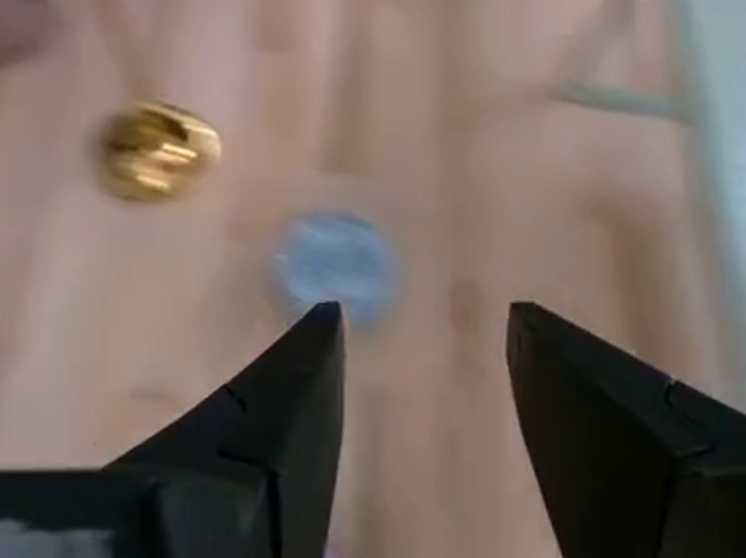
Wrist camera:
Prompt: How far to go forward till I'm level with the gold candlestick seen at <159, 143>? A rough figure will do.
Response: 287 mm more.

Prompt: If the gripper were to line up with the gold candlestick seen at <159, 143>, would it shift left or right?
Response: That's left.

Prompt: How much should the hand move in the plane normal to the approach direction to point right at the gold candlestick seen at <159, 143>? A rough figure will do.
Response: Move 144 mm left and 33 mm down.

